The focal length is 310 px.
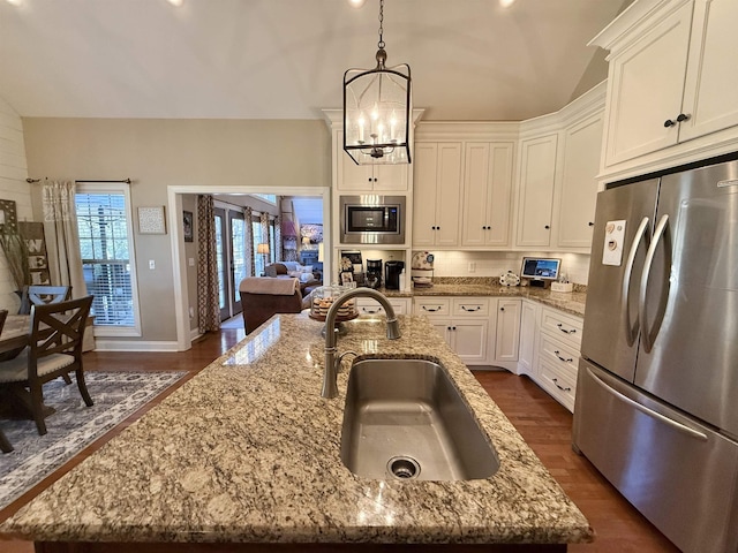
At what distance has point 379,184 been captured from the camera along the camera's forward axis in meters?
3.24

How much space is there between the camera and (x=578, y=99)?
272 cm

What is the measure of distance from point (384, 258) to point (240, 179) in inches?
78.3

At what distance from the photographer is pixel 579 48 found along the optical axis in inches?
110

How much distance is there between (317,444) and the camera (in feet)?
2.50

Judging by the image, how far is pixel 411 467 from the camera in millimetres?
1001

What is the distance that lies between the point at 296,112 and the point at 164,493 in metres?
3.74

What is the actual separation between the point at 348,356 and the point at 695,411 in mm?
1494

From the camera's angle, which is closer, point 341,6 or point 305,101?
point 341,6

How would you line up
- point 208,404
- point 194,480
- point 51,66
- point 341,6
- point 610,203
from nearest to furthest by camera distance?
point 194,480
point 208,404
point 610,203
point 341,6
point 51,66

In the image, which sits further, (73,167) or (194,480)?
(73,167)

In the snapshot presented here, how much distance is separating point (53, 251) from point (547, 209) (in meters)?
5.69

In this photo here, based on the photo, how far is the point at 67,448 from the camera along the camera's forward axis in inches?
83.6

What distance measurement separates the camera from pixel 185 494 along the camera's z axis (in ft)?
2.00

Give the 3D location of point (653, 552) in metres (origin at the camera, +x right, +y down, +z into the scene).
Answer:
(1.35, 1.31, 1.46)

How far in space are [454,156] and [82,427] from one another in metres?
4.13

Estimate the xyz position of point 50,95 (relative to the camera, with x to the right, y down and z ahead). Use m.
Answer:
(-3.52, -2.00, 3.39)

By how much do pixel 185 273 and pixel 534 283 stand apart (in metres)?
4.32

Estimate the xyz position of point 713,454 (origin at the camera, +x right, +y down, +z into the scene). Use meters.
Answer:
(1.40, 0.72, 1.25)

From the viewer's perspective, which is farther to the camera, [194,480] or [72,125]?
[72,125]

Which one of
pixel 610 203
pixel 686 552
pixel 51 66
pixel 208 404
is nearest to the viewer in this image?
pixel 208 404

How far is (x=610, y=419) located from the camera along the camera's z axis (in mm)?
1734

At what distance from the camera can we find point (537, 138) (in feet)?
10.4
